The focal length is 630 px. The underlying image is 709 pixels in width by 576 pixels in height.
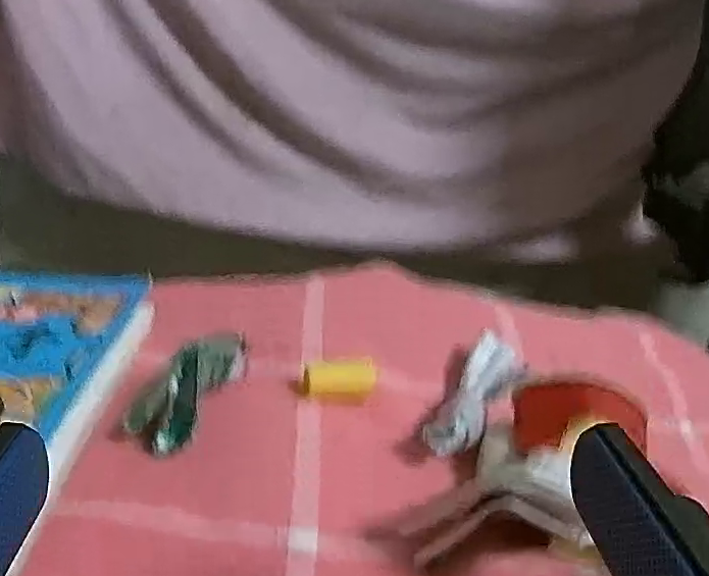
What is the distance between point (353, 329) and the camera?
1.006ft

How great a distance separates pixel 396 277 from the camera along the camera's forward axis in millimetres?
366

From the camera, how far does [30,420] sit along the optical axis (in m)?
0.189

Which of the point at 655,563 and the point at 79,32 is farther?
the point at 79,32

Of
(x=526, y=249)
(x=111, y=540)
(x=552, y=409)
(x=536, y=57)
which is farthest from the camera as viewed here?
(x=526, y=249)

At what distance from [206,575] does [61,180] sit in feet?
3.000

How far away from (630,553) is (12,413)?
0.629ft

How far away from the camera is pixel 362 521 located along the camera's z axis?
0.204 metres

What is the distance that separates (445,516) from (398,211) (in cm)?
85.5

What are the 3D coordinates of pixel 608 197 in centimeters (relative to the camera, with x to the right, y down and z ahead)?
(46.0, -15.7, 105.5)

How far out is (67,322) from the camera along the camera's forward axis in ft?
0.834

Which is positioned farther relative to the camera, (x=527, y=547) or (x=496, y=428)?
(x=496, y=428)

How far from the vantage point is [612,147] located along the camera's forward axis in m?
1.017

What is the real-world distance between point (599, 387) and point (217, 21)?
2.693 ft

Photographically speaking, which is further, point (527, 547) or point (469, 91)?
point (469, 91)

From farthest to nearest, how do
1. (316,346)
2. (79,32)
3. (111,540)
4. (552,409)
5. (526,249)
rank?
1. (526,249)
2. (79,32)
3. (316,346)
4. (552,409)
5. (111,540)

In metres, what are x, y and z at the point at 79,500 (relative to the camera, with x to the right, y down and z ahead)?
(-0.090, 0.072, 0.186)

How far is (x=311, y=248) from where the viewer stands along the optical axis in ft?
3.781

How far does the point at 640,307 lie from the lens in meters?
1.269

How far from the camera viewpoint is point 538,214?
3.525 ft

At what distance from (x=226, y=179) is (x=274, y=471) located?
820 mm

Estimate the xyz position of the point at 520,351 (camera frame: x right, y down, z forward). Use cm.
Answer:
(8.7, 3.3, 31.9)

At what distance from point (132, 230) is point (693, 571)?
1.145 m
